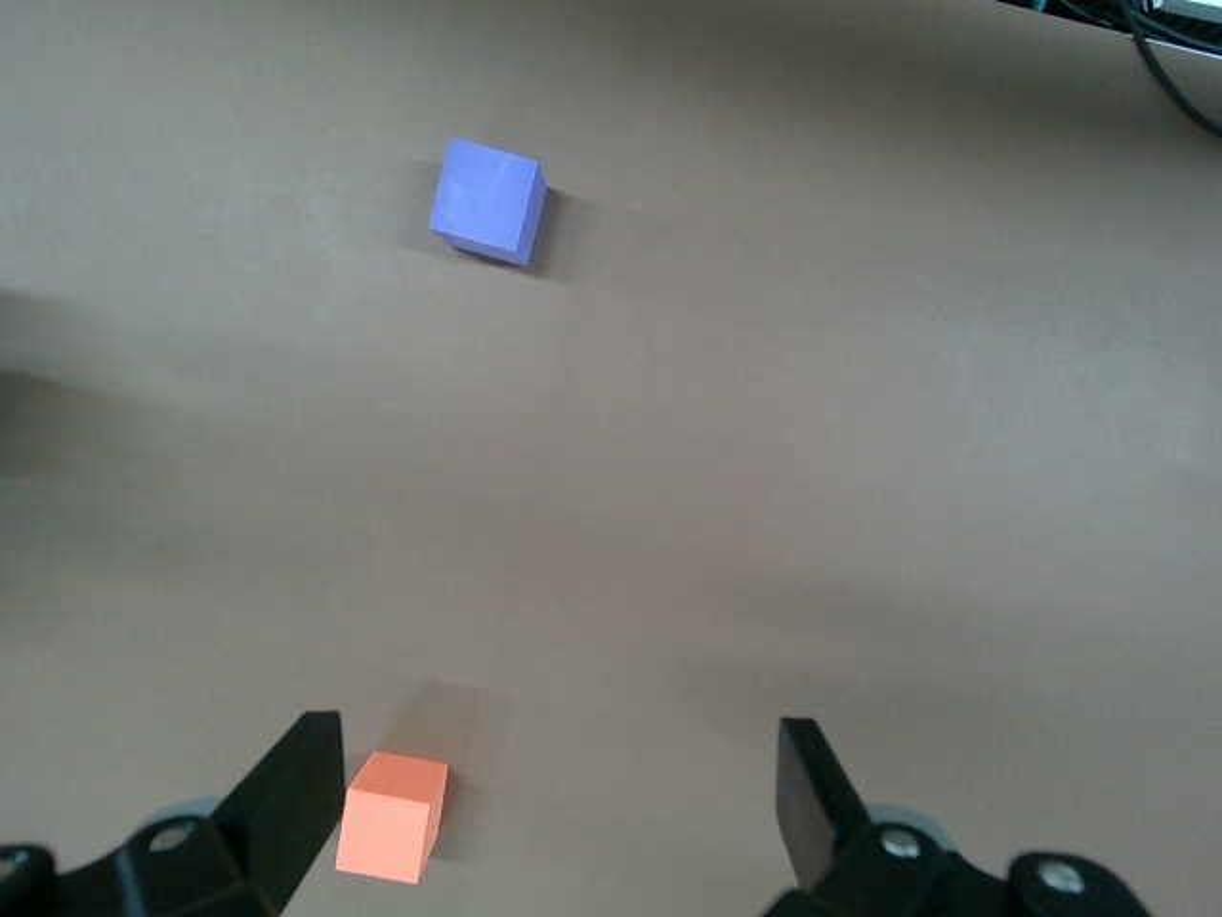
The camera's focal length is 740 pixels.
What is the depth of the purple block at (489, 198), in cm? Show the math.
Real size ≈ 6.7 cm
Edges: (475, 253), (503, 151)
Size in the image = sqrt((503 - 475)^2 + (253 - 151)^2) = 106 px
Depth = focal length * real size / size in the image = 740 * 6.7 / 106 = 46.8 cm
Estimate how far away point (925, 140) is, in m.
0.530
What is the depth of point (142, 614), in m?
0.568
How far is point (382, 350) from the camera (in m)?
0.546
